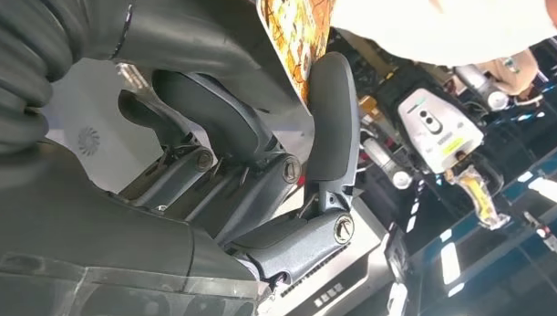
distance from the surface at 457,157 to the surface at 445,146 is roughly 0.09 meters
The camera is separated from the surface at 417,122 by 1.81 meters.
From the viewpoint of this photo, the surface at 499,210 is 1.75 meters away.
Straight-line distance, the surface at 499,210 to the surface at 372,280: 6.03 meters.
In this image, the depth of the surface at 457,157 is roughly 1.81 meters.
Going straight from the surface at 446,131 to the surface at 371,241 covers 6.07 meters.
